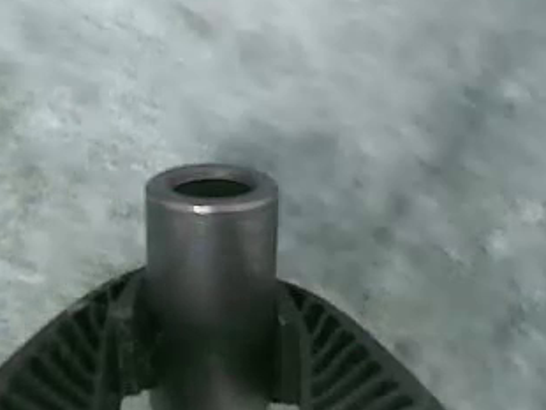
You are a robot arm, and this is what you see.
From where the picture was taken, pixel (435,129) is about 15cm away.
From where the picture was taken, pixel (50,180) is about 13cm away.
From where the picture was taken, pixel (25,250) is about 13cm away.
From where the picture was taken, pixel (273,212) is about 12cm away.
